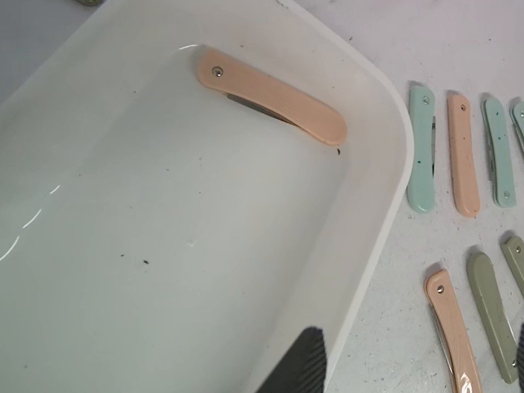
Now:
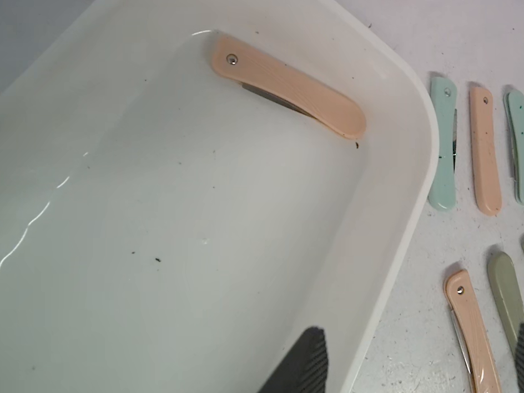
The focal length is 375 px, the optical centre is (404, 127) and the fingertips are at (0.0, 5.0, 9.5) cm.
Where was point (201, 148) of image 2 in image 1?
[187, 155]
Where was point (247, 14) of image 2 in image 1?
[232, 29]
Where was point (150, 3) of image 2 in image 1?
[139, 20]
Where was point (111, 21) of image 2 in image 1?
[102, 37]
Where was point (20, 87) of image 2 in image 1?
[18, 99]
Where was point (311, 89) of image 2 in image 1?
[293, 99]
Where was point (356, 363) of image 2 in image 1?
[337, 360]
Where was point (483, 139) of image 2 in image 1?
[461, 144]
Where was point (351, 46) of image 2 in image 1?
[329, 58]
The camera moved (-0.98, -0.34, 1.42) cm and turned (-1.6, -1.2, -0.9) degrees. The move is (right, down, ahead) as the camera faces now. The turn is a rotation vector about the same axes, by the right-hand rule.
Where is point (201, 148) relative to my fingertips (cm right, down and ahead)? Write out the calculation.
Match in image 1: (187, 155)
Lens distortion: small
With the camera's turn undone = (187, 155) rotated by (1.6, 1.2, 0.9) degrees = (197, 141)
Shift in y = 141 - 148 = -7 px, too small to triangulate
Estimated depth ≈ 20.6 cm
Right of the camera ≈ -11.3 cm
Down from the camera ≈ 1.0 cm
From the fingertips = (right, down, depth) - fingertips = (-11.3, 1.0, 20.6) - (0.0, 5.0, 9.5) = (-11.3, -4.0, 11.1) cm
Would the fingertips close on that exact spot? no
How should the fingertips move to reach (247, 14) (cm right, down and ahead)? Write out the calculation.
Match in image 1: (232, 29)
Lens distortion: small
With the camera's turn undone = (232, 29) rotated by (1.6, 1.2, 0.9) degrees = (242, 16)
Shift in x = 242 - 247 = -5 px, too small to triangulate
Estimated depth ≈ 22.3 cm
Right of the camera ≈ -9.4 cm
Down from the camera ≈ -6.3 cm
From the fingertips = (right, down, depth) - fingertips = (-9.4, -6.3, 22.3) - (0.0, 5.0, 9.5) = (-9.4, -11.3, 12.8) cm
Would the fingertips close on that exact spot? no
